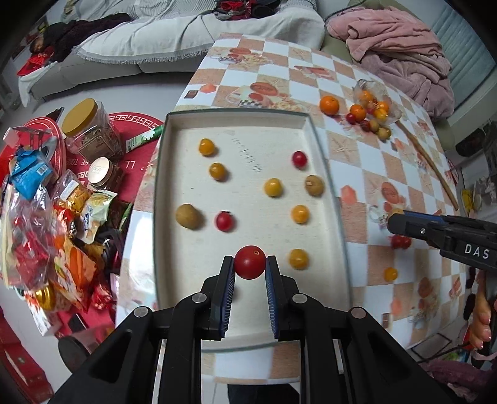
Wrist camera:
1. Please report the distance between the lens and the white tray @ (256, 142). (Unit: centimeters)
26.3
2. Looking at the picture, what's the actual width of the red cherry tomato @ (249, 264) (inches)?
0.8
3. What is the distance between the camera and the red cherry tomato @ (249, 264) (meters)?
0.110
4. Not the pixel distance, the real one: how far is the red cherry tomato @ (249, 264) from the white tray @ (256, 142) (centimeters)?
20.2
